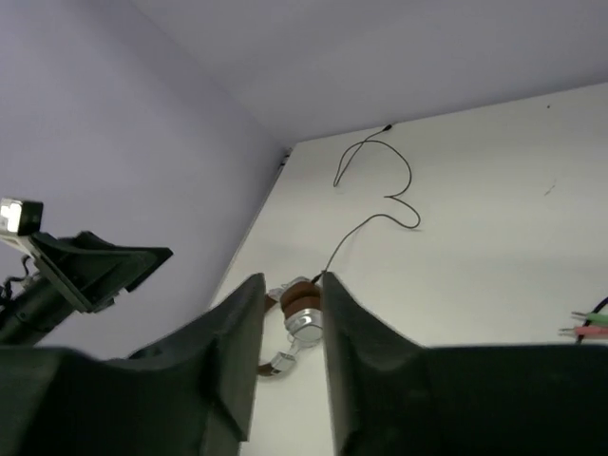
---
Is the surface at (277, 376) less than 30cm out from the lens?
no
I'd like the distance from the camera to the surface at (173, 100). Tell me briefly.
87.0cm from the camera.
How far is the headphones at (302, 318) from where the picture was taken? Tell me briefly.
Its depth is about 57.8cm.
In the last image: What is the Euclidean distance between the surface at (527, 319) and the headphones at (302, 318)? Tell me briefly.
30.2cm or so.
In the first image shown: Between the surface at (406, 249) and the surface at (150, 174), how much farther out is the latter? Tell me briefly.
24.1cm more distance.
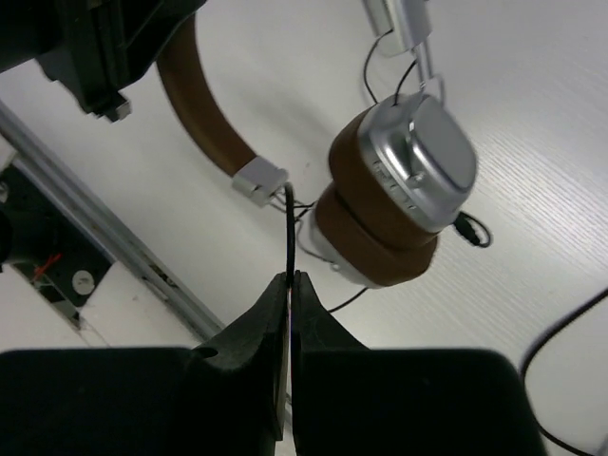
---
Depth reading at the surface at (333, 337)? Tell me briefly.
It's about 8.2cm away.
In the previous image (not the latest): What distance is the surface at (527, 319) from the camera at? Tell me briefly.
The depth is 43.4cm.
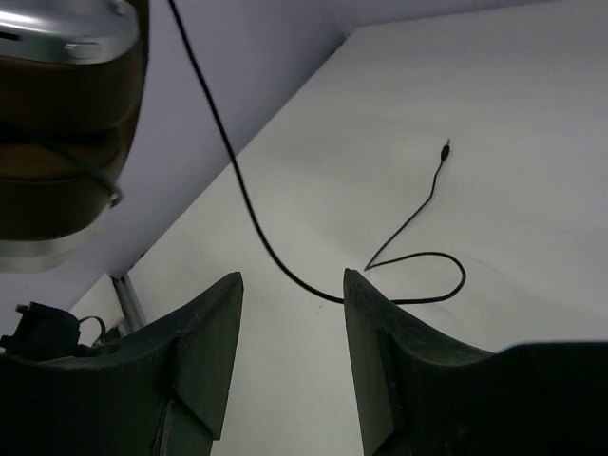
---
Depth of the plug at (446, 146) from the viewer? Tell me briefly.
42.8cm, roughly.
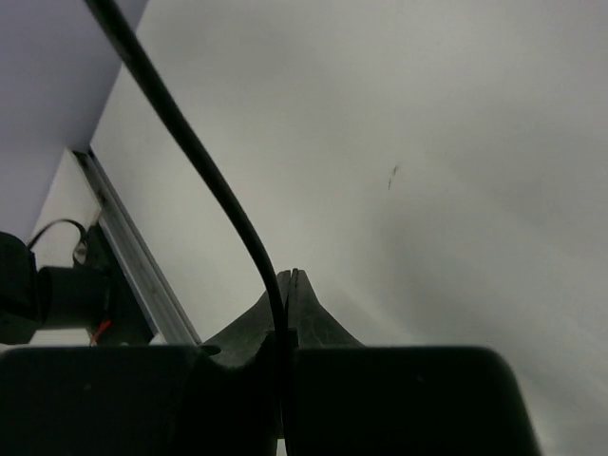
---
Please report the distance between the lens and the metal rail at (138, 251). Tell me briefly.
The metal rail at (138, 251) sits about 38.3cm away.
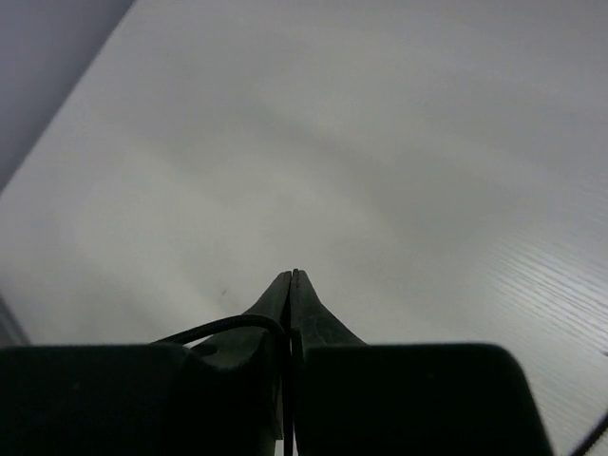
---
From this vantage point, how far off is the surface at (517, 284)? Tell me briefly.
About 25.6cm.
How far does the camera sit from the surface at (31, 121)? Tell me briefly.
Roughly 59.7cm from the viewpoint.
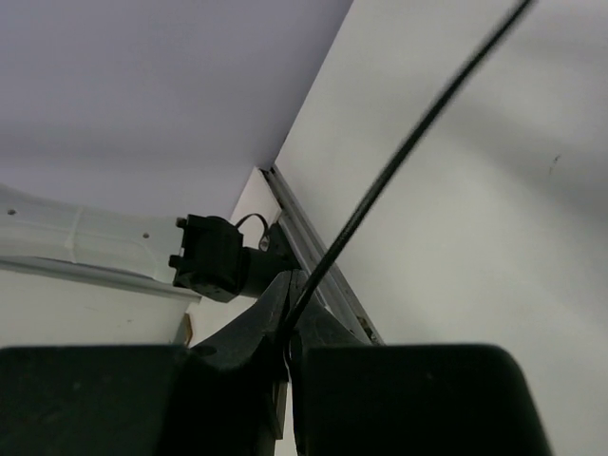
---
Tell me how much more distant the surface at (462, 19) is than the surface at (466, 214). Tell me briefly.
Something like 5.6cm.
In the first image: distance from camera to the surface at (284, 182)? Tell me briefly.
97.0cm.
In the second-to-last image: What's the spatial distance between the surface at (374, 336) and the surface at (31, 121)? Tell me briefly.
Around 63.9cm.
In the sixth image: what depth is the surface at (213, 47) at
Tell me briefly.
59.0cm or so.
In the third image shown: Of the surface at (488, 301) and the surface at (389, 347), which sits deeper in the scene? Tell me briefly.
I think the surface at (488, 301).
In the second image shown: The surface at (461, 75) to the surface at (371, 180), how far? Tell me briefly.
About 23.2cm, straight-line.
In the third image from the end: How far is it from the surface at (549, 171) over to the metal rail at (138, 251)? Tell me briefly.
About 35.9cm.
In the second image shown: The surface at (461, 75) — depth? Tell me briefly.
33.4cm, roughly.
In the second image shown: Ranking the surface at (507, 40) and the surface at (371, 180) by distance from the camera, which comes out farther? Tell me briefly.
That's the surface at (507, 40).
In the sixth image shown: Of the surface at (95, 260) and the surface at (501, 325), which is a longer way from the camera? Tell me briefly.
The surface at (95, 260) lies farther out.
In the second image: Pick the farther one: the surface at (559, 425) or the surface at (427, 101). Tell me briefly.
The more distant is the surface at (559, 425).
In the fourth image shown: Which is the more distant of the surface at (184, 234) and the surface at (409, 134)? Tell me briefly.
Farther: the surface at (184, 234)
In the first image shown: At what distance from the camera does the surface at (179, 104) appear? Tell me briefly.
It's roughly 87.9cm from the lens.
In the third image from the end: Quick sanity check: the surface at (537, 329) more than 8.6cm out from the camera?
yes
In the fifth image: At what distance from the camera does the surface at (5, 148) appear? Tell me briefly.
Close to 58.6cm.
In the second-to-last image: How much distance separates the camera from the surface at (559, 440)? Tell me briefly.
Roughly 22.3cm from the viewpoint.
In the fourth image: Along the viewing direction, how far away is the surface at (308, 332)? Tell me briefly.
Approximately 8.5cm.
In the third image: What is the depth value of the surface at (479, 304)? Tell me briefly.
The surface at (479, 304) sits about 30.4cm away.
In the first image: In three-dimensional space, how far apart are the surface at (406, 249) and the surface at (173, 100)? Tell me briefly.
I'd say 63.5cm.
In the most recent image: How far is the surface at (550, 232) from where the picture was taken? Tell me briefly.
Depth: 22.5cm.
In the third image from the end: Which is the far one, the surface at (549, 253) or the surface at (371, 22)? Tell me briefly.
The surface at (371, 22) is the more distant one.
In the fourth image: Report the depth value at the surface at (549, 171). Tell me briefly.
The depth is 15.6cm.
